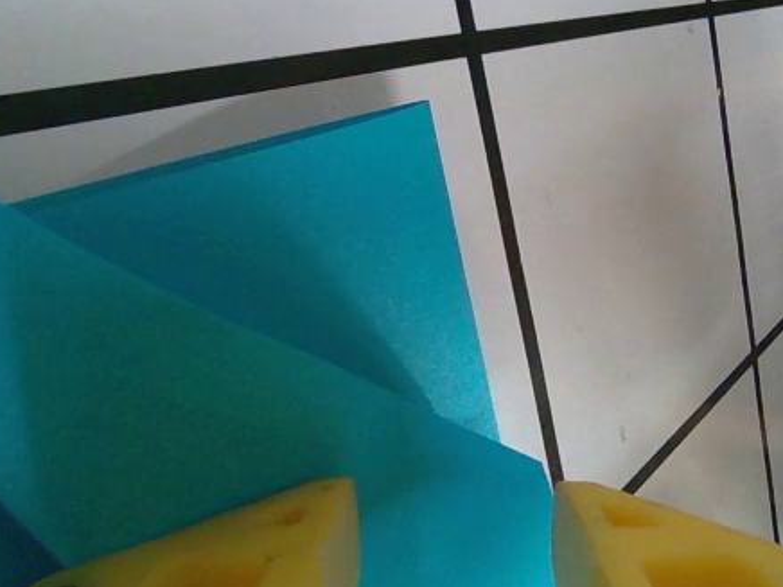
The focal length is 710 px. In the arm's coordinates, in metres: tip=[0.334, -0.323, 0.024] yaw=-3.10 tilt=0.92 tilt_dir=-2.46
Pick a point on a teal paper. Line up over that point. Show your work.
Teal paper: pixel (114, 410)
Going straight down, the gripper lands at: (432, 510)
Offset right in the picture ≈ -0.040 m
Offset up in the picture ≈ 0.018 m
Picture right, in the arm's axes = (cos(yaw), sin(yaw)) = (cos(-3.10), sin(-3.10)) = (-0.999, -0.042)
Picture up, in the arm's axes = (-sin(yaw), cos(yaw)) = (0.042, -0.999)
Move = offset right * picture right + offset up * picture up = -0.040 * (-0.999, -0.042) + 0.018 * (0.042, -0.999) = (0.041, -0.016) m
Goal = tip + move = (0.334, -0.323) + (0.041, -0.016) = (0.375, -0.339) m
Distance to move = sqrt(0.041^2 + (-0.016)^2) = 0.044 m
Lined up before moving (within 0.02 m)? 0.044 >= 0.02, so no
